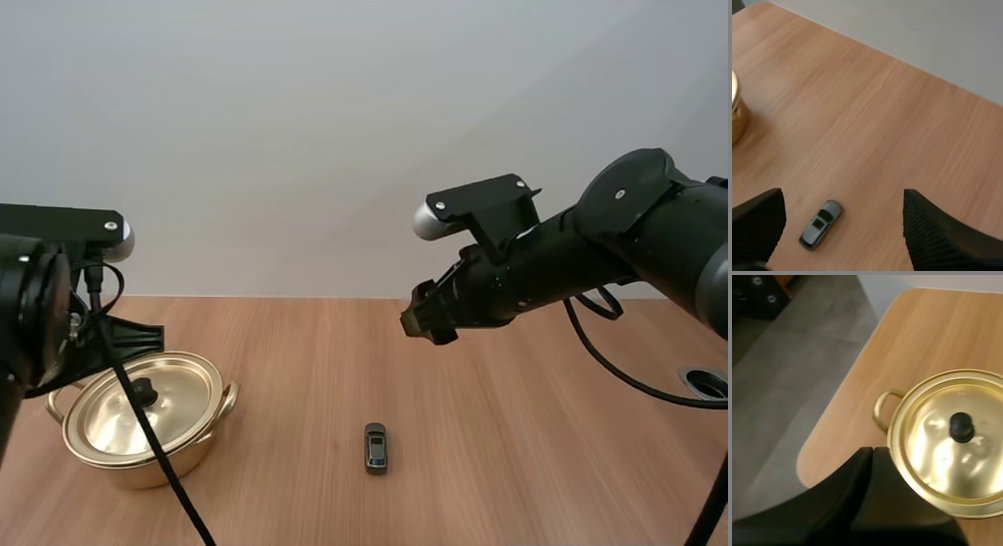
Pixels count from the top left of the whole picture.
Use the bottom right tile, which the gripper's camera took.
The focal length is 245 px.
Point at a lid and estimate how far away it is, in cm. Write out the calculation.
Pixel: (990, 439)
Endpoints: (944, 372), (992, 515)
Apparent size = √((992 − 944)² + (515 − 372)²) = 151 px
Real size ≈ 16.8 cm
Depth = focal length × real size ÷ apparent size = 245 × 16.8 ÷ 151 = 27.3 cm
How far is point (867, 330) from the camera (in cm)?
165.7
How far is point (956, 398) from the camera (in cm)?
29.0
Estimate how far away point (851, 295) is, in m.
1.915
